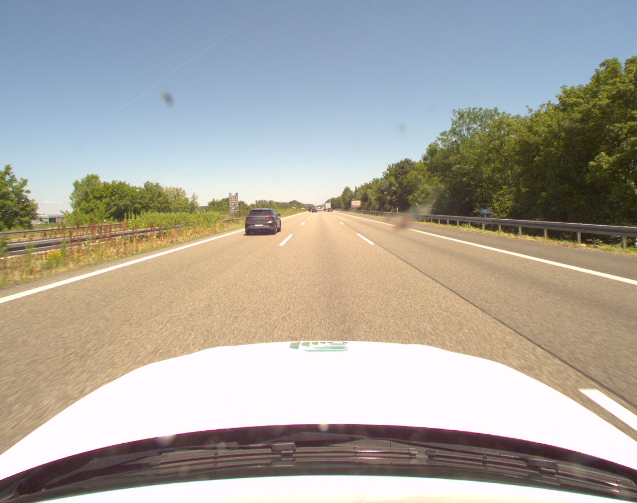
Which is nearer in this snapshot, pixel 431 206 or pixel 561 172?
pixel 561 172

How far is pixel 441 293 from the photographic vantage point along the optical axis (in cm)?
630

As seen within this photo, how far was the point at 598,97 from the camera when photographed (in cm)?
1474

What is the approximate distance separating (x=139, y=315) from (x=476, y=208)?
30.4 meters

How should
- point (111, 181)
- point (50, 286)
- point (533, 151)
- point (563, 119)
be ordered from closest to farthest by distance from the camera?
point (50, 286)
point (563, 119)
point (533, 151)
point (111, 181)

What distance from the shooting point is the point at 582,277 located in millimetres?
7516

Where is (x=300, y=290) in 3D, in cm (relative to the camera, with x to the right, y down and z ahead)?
(-33, 68, 681)

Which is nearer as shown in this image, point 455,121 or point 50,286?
point 50,286

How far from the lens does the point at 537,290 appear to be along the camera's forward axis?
646 cm

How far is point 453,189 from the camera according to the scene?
33.8 metres

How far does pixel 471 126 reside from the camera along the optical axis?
102ft

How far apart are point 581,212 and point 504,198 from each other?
10342 millimetres

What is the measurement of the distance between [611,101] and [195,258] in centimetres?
1858

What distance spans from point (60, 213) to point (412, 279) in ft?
174

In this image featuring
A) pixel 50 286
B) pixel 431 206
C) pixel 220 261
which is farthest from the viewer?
pixel 431 206

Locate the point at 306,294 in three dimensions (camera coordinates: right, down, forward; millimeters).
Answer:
(-218, 714, 6493)

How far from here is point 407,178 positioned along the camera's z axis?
52238mm

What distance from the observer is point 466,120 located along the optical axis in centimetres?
3061

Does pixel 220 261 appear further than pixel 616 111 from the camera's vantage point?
No

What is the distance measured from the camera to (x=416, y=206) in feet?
165

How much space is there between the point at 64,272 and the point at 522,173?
2444 centimetres

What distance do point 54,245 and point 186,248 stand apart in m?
4.87

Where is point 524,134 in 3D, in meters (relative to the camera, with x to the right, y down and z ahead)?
(11.87, -6.65, 20.28)
